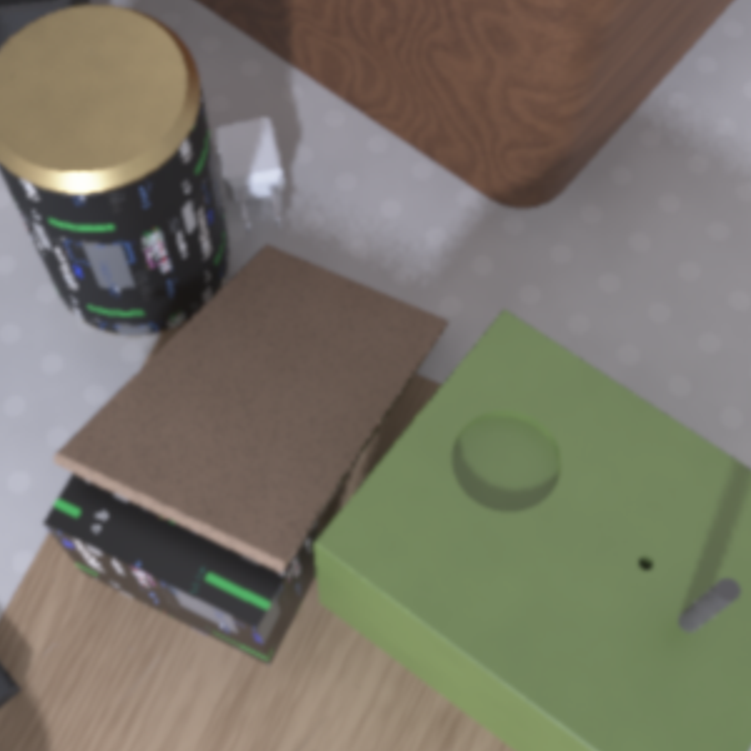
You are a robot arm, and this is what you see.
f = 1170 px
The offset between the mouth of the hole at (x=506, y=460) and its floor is 0.5 centimetres.
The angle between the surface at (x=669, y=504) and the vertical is 90 degrees.
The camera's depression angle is 65 degrees.
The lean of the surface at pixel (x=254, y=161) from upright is 88 degrees.
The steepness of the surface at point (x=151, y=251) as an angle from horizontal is 90 degrees.
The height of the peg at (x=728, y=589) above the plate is 3.8 centimetres.
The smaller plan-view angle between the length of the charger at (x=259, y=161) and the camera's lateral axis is 78 degrees.
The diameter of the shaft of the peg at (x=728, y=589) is 0.6 centimetres.
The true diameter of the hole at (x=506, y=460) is 3.4 centimetres.
